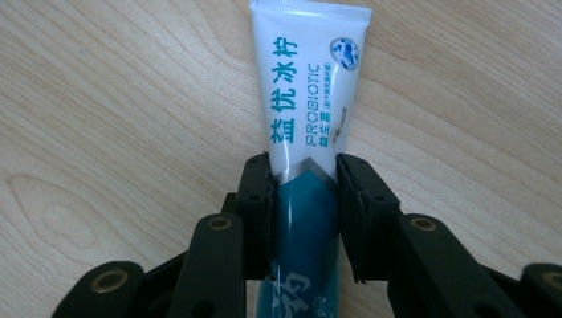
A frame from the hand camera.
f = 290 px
(1) How much distance separates the camera from the toothpaste tube at [308, 100] (cm)? Say it as you would aloud.
Solution: nine centimetres
(2) So is the surface at [98, 19] further from the camera than 6 centimetres, would you say? Write 1 for yes and 0 for no.
Solution: 1
(3) Give me the depth of the surface at [224, 147]. [cm] Say it as you would aloud.
Solution: twelve centimetres
(4) Which one is more distant from the lens: the surface at [325, 160] or the surface at [532, 73]?
Solution: the surface at [532, 73]
(5) What's the camera depth reading for the surface at [47, 113] (cm)? Say it as you would aloud.
Solution: twelve centimetres
(6) Is the surface at [314, 171] more distant from the camera than 5 centimetres? Write 1 for yes and 0 for no.
Solution: 1
